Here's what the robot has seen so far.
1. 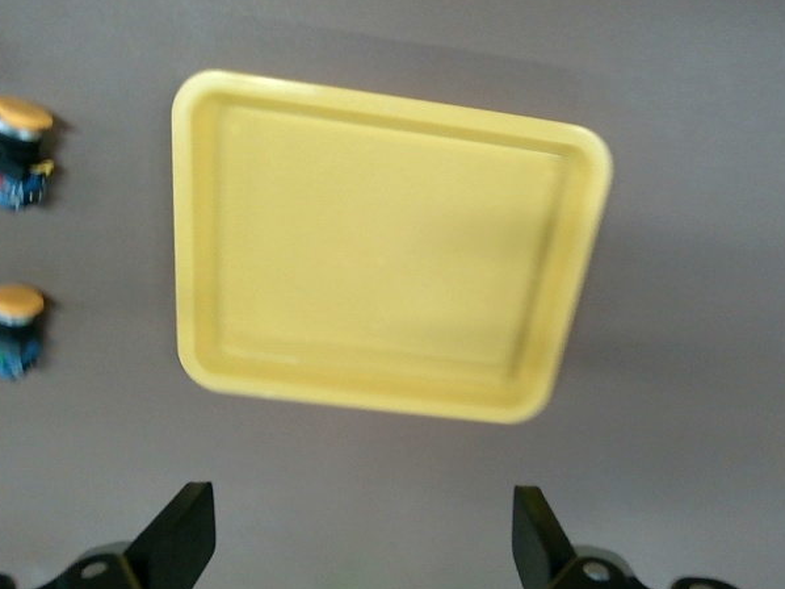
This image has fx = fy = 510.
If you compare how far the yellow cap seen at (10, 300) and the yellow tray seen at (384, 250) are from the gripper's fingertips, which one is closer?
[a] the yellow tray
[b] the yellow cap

a

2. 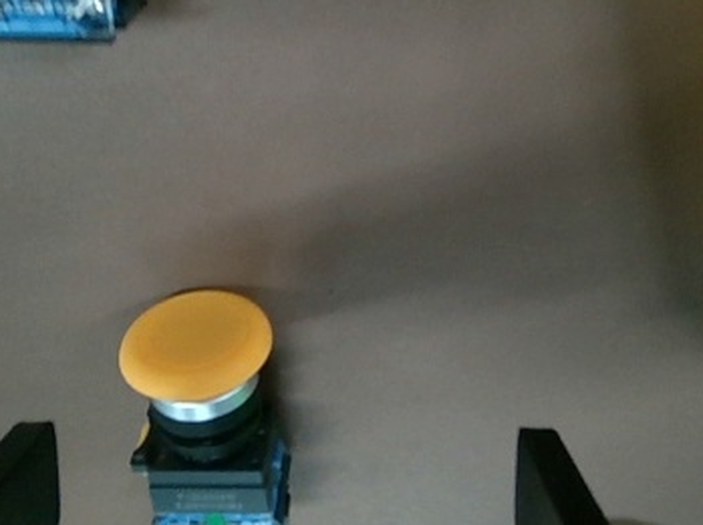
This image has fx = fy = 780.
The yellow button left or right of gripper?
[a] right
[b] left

b

